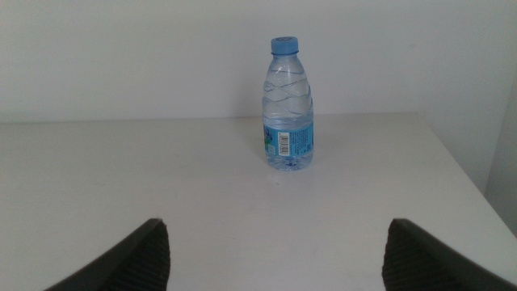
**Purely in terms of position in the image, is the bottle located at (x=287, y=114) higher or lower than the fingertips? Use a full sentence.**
The bottle located at (x=287, y=114) is higher in the image.

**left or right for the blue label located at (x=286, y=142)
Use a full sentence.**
The side of the gripper that the blue label located at (x=286, y=142) is on is the right.

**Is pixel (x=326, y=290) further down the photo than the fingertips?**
Yes.

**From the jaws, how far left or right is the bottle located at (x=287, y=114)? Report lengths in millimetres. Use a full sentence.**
The side-to-side move that centers the gripper on the bottle located at (x=287, y=114) is 29 mm to the right.

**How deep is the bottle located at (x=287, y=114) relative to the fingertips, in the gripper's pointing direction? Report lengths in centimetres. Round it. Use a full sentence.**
The approach-axis offset between the TCP and the bottle located at (x=287, y=114) is 34 cm.

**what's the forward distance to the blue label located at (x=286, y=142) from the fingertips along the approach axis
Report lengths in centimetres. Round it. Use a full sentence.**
In the gripper's forward direction, the gap from the tips to the blue label located at (x=286, y=142) measures 34 cm.

